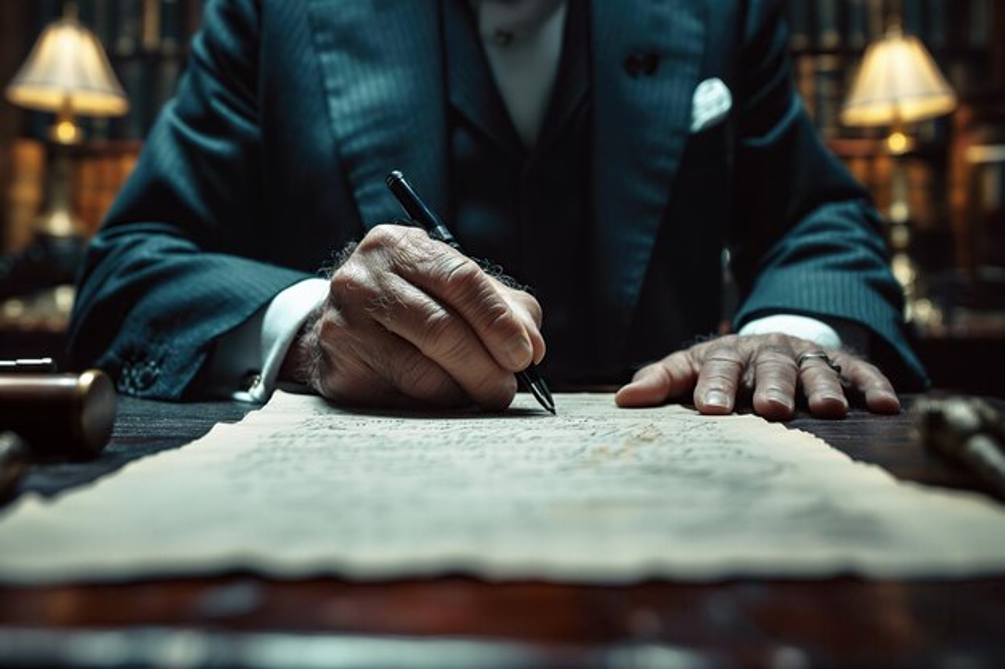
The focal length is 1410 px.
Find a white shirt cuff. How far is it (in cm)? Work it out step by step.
Location: (264, 344)
Edges: (223, 392), (317, 279)
Span in pixels = √((317 − 223)² + (392 − 279)²) = 147 px
Actual span ≈ 7.5 cm
Depth = focal length × actual span ÷ span in pixels = 1410 × 7.5 ÷ 147 = 71.9 cm
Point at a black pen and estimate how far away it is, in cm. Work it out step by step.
Location: (448, 238)
Edges: (394, 174), (554, 411)
Span in pixels = √((554 − 394)² + (411 − 174)²) = 286 px
Actual span ≈ 13.8 cm
Depth = focal length × actual span ÷ span in pixels = 1410 × 13.8 ÷ 286 = 68.0 cm
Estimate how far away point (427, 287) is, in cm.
61.8
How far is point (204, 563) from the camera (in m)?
0.397
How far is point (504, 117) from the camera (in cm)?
86.6
